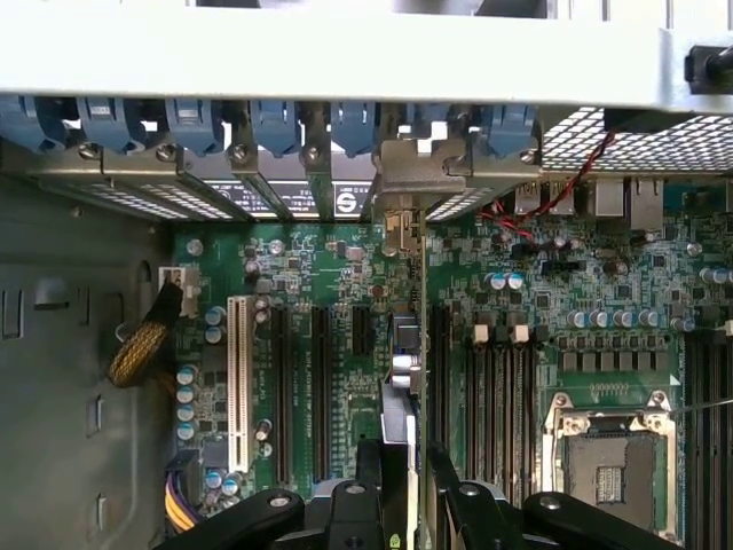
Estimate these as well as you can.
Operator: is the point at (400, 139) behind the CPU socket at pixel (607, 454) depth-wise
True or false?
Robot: false
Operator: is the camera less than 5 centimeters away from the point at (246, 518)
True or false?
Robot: false
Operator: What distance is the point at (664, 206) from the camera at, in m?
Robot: 0.240
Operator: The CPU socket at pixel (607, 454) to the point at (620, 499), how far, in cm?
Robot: 2.6
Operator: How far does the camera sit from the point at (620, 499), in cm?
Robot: 24.3
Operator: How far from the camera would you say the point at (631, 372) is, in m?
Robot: 0.244
